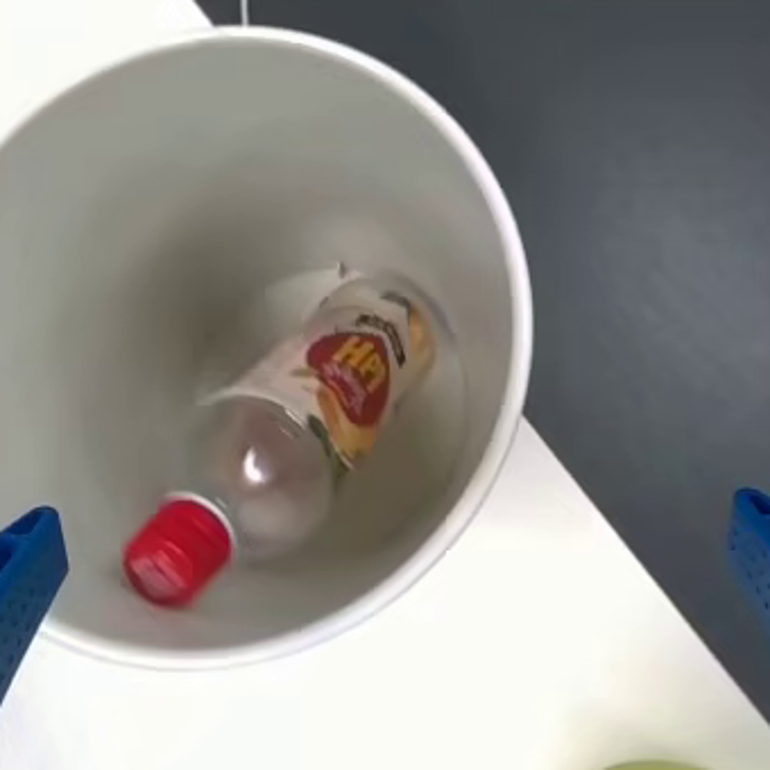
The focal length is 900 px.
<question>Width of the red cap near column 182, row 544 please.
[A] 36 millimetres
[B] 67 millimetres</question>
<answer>A</answer>
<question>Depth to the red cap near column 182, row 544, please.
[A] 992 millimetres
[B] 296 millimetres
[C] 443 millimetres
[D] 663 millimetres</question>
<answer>B</answer>
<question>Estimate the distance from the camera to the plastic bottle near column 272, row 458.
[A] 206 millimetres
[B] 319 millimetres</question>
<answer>B</answer>
